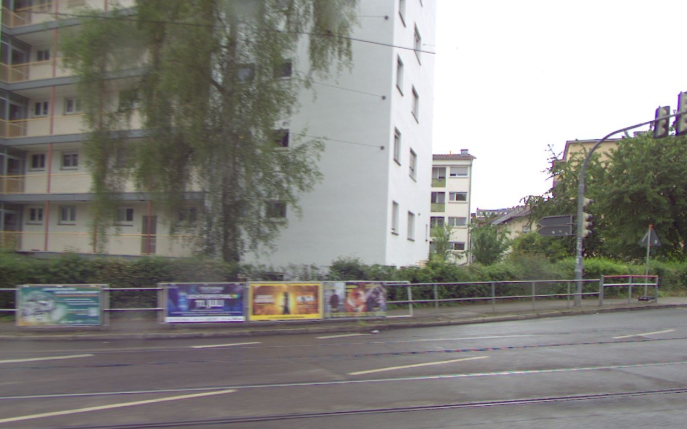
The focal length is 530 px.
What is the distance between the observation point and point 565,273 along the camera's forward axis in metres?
22.8

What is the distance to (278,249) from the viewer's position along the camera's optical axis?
832 inches

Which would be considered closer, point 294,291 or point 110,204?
point 294,291

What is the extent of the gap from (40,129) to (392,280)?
19595mm

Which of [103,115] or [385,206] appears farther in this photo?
[385,206]

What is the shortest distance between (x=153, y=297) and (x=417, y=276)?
714 cm

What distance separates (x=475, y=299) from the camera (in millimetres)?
18228

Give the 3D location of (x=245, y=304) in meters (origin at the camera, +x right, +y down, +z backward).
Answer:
(-2.33, 2.05, -12.38)

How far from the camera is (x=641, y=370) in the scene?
24.3 ft

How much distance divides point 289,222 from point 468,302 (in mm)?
7614

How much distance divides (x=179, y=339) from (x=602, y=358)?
7.09 m

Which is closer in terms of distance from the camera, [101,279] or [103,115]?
[101,279]

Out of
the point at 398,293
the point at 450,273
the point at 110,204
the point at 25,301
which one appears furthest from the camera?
the point at 450,273

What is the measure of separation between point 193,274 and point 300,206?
25.6ft

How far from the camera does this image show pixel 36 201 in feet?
88.3

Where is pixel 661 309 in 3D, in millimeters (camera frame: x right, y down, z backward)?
(9754, 2869, -17515)

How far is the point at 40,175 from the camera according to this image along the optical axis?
27.0 meters

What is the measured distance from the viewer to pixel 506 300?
1825 cm

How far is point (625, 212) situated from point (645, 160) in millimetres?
4445

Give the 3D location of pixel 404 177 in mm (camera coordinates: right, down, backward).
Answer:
(2607, -1538, -24157)

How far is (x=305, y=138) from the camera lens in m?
21.3

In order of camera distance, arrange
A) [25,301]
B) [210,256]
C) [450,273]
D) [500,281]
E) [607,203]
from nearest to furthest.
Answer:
1. [25,301]
2. [210,256]
3. [450,273]
4. [500,281]
5. [607,203]

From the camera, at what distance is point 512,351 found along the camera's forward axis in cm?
878
